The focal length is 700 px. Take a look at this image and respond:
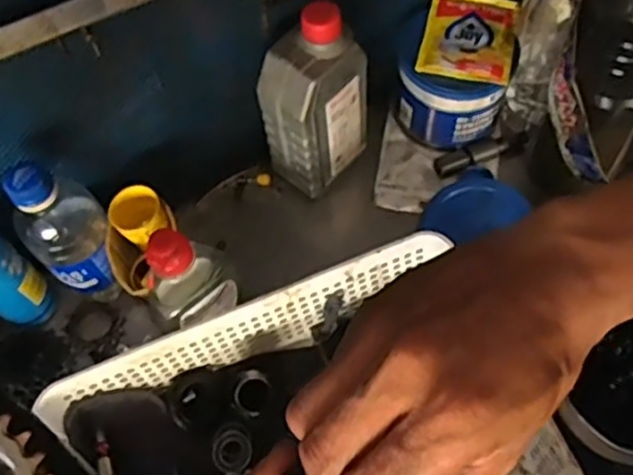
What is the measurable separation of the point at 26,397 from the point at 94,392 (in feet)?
0.23

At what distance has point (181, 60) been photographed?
0.54m

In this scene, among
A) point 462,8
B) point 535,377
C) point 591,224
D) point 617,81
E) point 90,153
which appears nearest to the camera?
point 535,377

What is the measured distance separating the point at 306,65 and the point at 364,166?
0.17 metres

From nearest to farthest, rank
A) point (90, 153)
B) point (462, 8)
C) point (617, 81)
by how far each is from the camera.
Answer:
point (617, 81), point (90, 153), point (462, 8)

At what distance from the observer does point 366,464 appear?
251 millimetres

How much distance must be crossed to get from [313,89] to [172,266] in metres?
0.17

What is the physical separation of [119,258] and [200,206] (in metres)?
0.12

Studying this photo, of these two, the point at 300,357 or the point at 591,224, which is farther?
the point at 300,357

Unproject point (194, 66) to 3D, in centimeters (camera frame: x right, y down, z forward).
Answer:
(-9.7, -13.5, 55.1)

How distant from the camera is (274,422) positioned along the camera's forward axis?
0.54 meters

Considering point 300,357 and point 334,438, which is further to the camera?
point 300,357

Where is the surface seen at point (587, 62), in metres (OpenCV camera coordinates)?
(0.191, -0.124, 0.489)

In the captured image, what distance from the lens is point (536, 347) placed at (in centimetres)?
25.7

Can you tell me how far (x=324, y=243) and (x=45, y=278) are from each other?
0.25 metres

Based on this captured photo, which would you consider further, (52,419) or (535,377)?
(52,419)

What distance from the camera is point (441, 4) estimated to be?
629mm

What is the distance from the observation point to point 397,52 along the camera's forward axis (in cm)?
61.4

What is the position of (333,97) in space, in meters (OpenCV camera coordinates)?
(0.013, -0.112, 0.558)

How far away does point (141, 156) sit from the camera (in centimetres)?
57.8

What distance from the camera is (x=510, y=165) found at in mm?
672

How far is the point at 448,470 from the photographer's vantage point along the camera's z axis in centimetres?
24.0

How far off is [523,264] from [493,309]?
2.8cm
